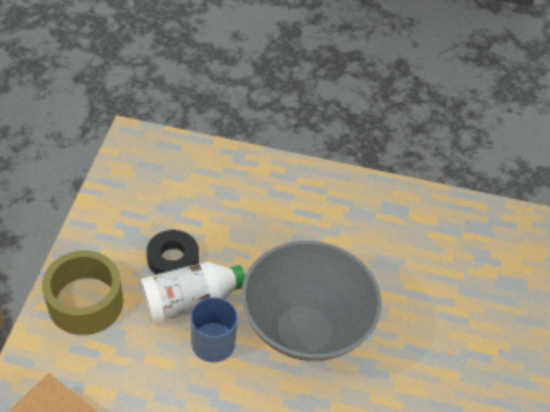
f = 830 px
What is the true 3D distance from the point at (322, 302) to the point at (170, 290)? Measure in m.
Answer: 0.19
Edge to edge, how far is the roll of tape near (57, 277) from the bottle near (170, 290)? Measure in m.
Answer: 0.02
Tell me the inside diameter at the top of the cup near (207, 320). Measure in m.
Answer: 0.05
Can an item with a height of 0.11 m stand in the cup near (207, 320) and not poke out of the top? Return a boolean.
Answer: false
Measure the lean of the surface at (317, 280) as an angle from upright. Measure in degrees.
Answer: 34
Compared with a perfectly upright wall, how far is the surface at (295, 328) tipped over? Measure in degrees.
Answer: 90
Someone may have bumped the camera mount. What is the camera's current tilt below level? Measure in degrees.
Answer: 50
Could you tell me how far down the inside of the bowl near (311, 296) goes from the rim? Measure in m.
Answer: 0.07
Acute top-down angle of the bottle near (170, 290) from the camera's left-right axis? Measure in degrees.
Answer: 21
